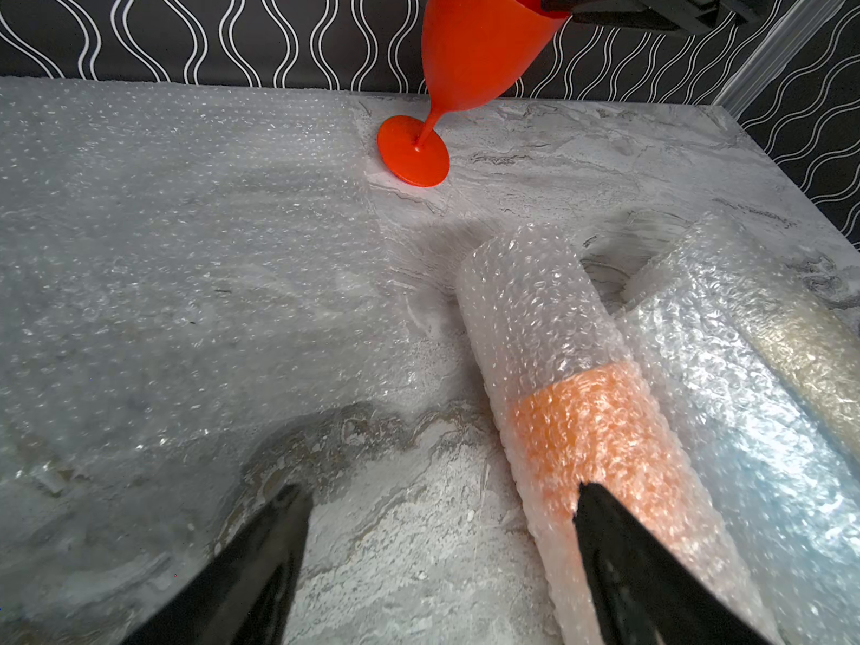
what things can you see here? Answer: a red goblet, bubble-wrapped items, a flat sheet of bubble wrap, gripper fingers
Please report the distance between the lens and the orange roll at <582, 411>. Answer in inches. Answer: 7.2
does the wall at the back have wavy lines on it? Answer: yes, it's dark with white wavy lines.
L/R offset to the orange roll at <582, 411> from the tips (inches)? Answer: right 2.7
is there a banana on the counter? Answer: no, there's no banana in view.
